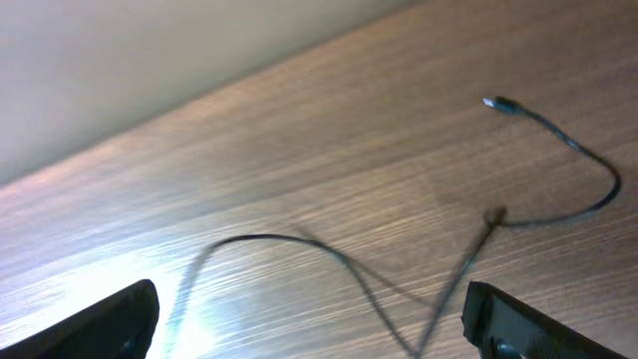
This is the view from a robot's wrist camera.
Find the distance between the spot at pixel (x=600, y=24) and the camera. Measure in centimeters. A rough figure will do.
26 cm
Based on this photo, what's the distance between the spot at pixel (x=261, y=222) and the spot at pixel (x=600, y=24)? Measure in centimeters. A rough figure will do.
32 cm
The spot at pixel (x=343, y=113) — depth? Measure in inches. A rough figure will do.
11 in
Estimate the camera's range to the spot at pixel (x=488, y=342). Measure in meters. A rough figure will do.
0.08 m
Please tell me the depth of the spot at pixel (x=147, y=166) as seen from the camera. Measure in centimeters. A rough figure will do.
30 cm
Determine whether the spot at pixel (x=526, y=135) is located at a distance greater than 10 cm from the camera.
Yes
